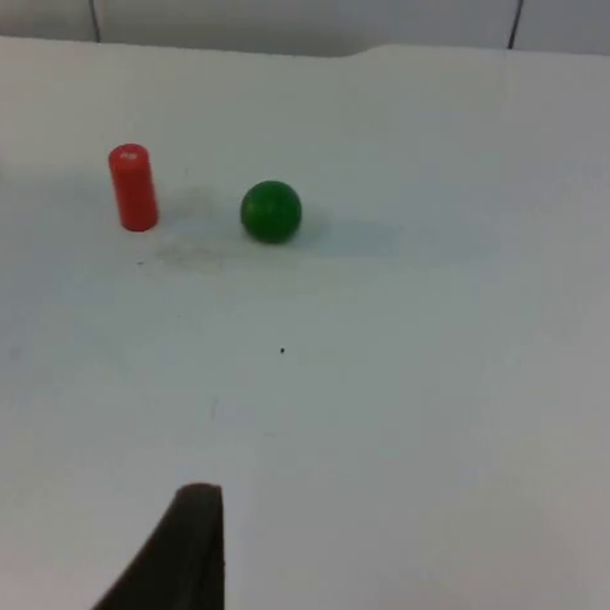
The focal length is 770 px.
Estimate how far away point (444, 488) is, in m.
0.432
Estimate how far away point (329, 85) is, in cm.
69.5
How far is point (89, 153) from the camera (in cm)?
64.3
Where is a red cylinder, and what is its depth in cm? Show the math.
Position in the image: (131, 170)
Opposite edges: (126, 144), (140, 230)
Span in the image = sqrt((140 - 126)^2 + (230 - 144)^2) = 87 px
Real span: about 6.4 cm
Distance = focal length * real span / span in the image = 770 * 6.4 / 87 = 56.6 cm
